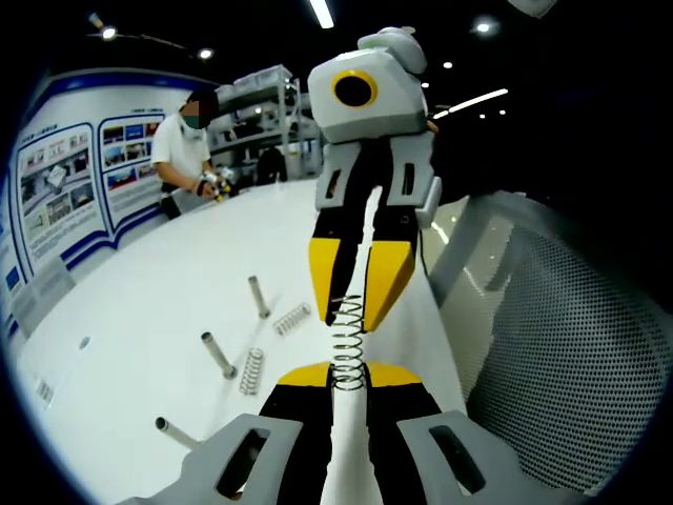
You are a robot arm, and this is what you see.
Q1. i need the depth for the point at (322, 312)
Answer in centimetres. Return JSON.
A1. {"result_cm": 12}

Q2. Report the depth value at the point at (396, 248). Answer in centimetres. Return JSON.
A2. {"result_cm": 11}

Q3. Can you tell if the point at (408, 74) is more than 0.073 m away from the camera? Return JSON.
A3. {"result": true}

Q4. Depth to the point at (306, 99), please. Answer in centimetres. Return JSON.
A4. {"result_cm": 288}

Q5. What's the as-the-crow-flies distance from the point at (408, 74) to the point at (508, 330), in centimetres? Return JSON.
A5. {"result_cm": 23}

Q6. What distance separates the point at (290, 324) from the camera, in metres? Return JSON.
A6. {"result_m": 0.26}

